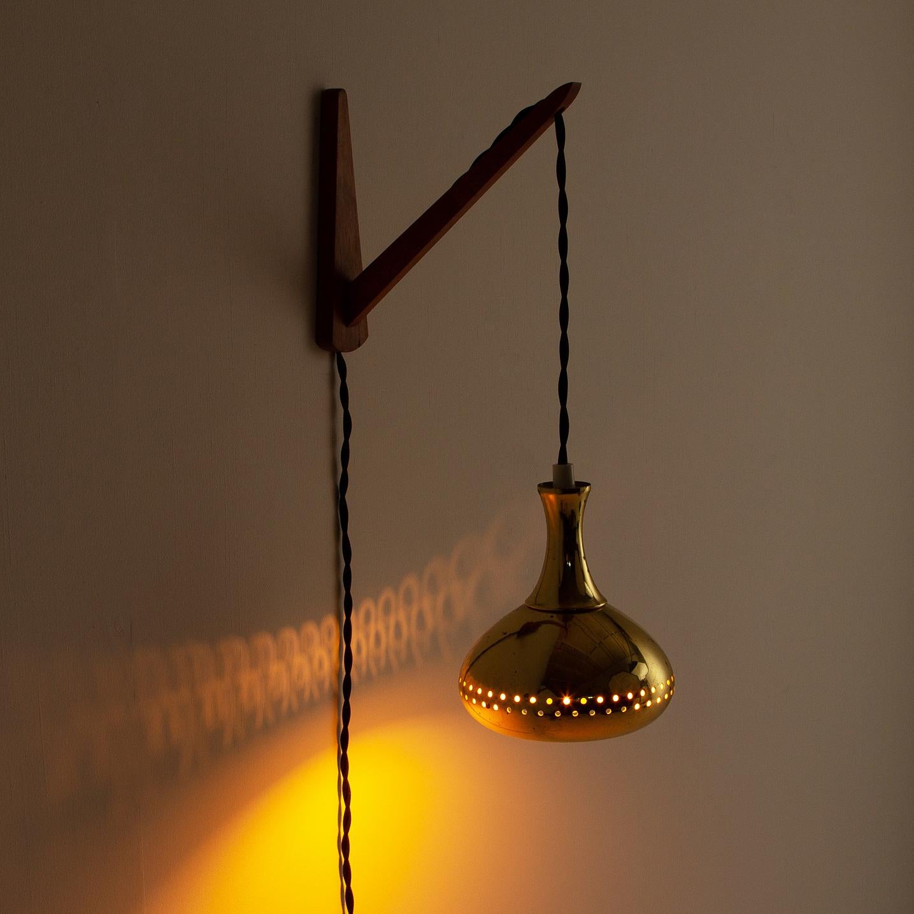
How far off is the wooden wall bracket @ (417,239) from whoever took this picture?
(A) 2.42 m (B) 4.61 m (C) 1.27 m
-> (C)
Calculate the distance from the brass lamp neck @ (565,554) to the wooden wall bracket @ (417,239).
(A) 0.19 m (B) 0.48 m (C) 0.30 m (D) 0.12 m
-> (C)
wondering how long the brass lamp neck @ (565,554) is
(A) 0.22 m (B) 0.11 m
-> (B)
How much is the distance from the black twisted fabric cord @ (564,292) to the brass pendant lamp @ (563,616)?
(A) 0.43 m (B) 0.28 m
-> (B)
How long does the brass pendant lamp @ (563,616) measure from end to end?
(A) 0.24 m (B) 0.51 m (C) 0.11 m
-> (B)
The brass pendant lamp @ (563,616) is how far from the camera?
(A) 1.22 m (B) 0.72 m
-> (A)
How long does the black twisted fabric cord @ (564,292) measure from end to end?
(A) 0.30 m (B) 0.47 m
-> (A)
